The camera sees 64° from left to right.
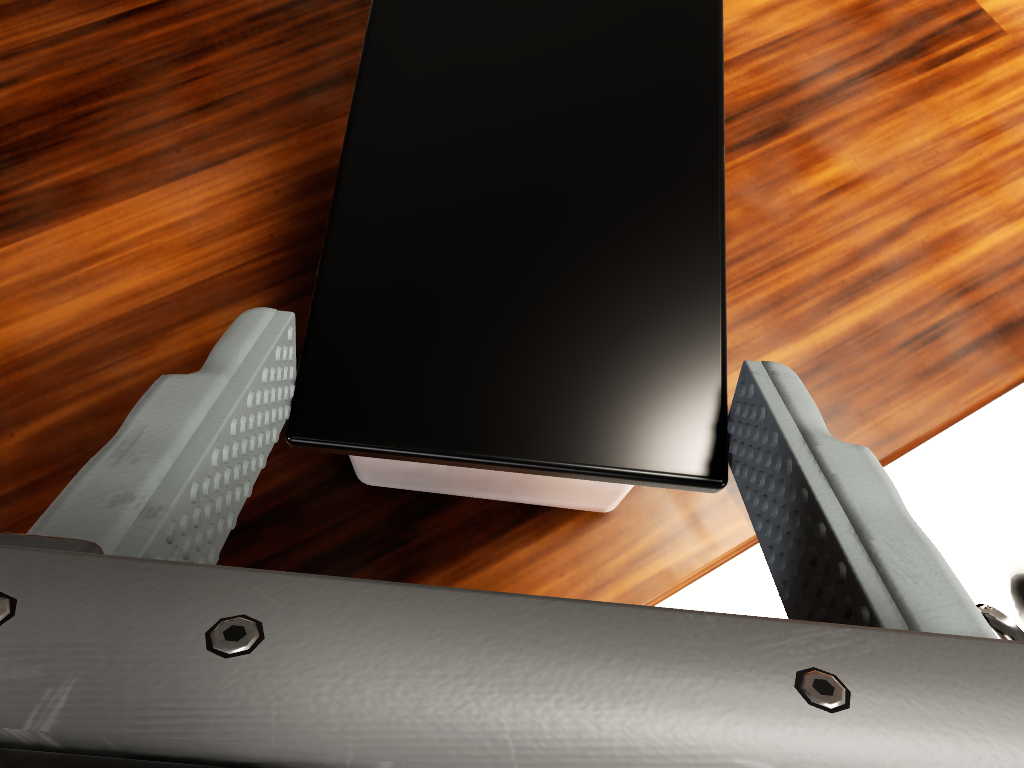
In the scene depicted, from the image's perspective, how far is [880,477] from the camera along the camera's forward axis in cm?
12.6

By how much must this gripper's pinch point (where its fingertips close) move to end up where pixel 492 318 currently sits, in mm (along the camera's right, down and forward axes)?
(-5, -13, 4)

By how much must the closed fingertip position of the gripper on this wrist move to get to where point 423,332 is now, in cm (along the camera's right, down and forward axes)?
(-1.9, -0.9, 0.2)

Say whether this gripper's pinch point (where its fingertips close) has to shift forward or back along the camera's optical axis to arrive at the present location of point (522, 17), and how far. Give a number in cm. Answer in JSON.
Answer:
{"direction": "forward", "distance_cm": 3.4}

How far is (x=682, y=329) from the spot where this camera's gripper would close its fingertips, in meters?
0.037

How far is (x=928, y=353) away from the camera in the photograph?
0.292 metres

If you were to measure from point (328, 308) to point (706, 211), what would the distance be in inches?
3.35

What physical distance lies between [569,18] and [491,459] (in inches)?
4.45

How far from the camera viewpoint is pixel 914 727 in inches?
2.69

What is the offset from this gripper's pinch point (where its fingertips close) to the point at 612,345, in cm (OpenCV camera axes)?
(2.0, -0.7, 0.4)

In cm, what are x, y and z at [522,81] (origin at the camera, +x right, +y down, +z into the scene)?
(0.2, -7.1, 19.1)

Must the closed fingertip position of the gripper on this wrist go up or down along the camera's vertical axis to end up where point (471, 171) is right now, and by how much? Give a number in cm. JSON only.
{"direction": "up", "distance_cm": 4.6}

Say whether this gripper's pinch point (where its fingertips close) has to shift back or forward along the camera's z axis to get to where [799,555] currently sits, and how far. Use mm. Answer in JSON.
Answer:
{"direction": "back", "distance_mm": 41}

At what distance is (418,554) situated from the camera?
25.3cm

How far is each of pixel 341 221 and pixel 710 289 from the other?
3.14 inches

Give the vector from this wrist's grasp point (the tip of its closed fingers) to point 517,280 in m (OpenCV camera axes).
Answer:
(0.000, -0.021, 0.008)

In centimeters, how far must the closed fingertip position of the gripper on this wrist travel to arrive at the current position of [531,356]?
0.6

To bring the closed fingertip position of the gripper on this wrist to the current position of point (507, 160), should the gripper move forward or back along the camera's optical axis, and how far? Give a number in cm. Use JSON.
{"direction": "forward", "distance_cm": 1.9}

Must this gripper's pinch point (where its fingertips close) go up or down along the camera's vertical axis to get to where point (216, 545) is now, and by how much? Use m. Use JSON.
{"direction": "down", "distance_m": 0.025}

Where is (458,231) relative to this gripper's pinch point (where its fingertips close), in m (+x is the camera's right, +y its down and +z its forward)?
(-0.012, -0.032, 0.011)
